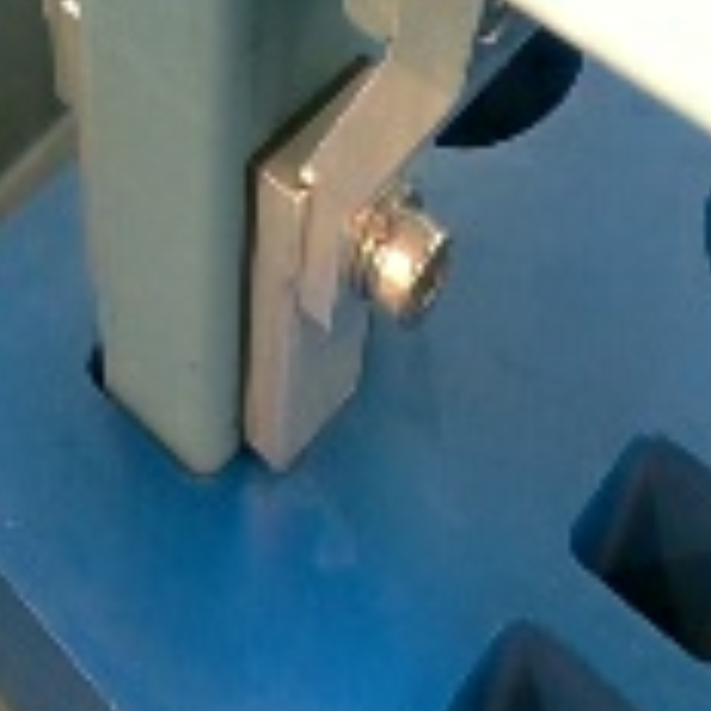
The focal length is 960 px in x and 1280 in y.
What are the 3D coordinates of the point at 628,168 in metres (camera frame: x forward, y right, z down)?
(0.184, 0.047, -0.024)

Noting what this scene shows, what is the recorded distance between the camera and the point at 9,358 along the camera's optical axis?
0.152 meters

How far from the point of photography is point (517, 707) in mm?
142

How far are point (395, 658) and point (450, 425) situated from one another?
0.032 metres

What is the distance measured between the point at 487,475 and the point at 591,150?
0.061 m

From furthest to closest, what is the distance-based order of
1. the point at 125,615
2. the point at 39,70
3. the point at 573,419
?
the point at 39,70 → the point at 573,419 → the point at 125,615

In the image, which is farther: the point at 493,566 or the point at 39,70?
the point at 39,70

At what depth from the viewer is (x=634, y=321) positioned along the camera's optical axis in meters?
0.164

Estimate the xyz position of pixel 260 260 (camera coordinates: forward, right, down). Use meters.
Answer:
(0.122, -0.012, -0.009)

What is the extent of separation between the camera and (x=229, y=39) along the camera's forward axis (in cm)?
10.3

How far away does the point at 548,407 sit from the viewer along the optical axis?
0.505ft

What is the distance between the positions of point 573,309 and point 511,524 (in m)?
0.036

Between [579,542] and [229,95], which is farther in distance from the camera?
[579,542]

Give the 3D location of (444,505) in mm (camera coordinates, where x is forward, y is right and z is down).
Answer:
(142, 13, 17)

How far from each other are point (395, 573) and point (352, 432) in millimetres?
20

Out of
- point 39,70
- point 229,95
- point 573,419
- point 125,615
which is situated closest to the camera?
point 229,95

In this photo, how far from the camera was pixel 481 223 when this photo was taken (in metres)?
0.175

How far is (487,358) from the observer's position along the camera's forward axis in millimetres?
159

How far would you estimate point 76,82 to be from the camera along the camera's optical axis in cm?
12.4

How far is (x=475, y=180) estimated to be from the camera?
0.592 ft

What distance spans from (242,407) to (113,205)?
2.9 centimetres

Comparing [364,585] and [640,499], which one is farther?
[640,499]

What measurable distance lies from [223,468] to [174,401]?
12 millimetres
